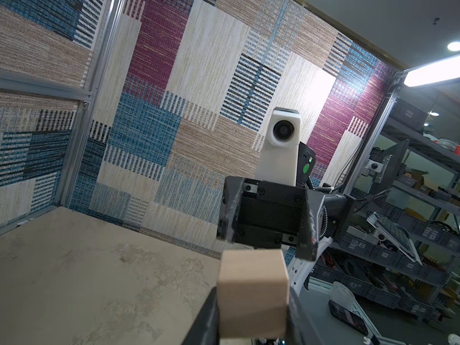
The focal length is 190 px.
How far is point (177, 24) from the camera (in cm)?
64.2
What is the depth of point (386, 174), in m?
0.746
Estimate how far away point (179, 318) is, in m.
0.503
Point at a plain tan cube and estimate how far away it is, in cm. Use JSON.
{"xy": [253, 279], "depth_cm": 7.9}
